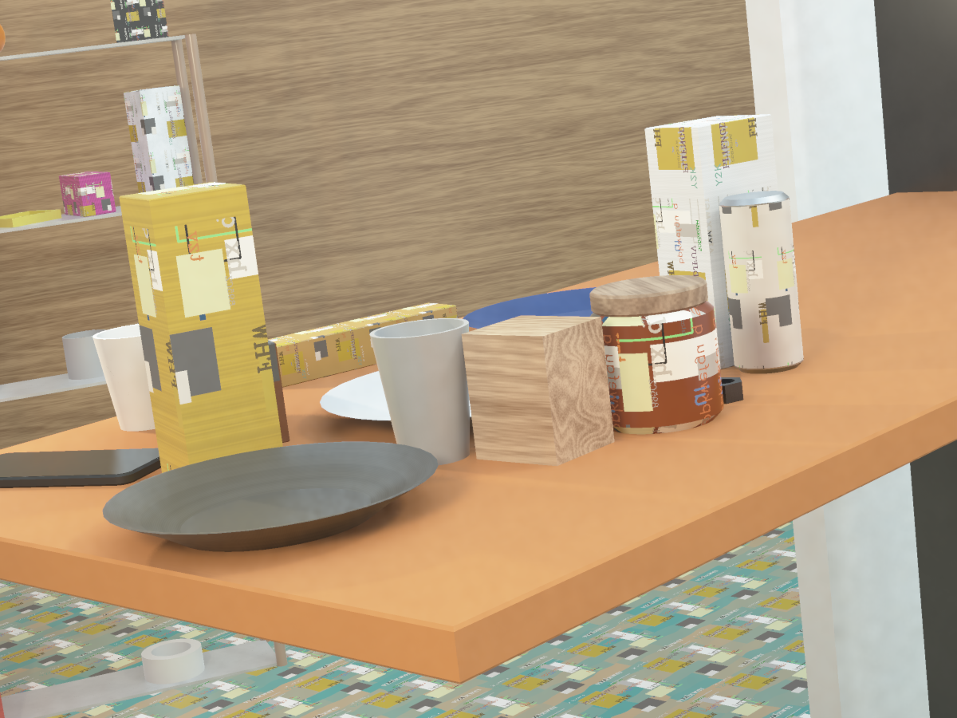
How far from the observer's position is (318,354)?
5.191 feet

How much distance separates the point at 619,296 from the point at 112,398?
0.46 metres

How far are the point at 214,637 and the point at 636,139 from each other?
180.4 cm

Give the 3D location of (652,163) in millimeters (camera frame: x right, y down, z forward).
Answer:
(138, -155, 1436)

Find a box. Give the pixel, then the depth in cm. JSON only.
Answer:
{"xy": [201, 321], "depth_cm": 120.6}

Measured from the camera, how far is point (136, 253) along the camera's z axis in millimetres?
1231

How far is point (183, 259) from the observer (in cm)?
119.6

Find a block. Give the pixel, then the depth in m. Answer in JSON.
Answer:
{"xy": [538, 389], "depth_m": 1.174}

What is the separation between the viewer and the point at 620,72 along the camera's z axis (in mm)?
4671

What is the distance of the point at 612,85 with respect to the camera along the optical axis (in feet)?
15.32

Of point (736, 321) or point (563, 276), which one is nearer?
point (736, 321)

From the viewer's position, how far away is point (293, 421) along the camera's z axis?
141.8 cm

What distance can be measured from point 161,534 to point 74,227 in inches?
132.09

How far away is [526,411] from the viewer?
3.888 ft

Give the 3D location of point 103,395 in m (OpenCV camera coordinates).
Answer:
(-0.900, 0.087, 4.356)

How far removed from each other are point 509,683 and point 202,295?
2122mm

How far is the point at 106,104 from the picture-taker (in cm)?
426.6

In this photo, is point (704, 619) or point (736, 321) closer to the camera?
point (736, 321)

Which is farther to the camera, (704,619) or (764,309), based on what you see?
(704,619)
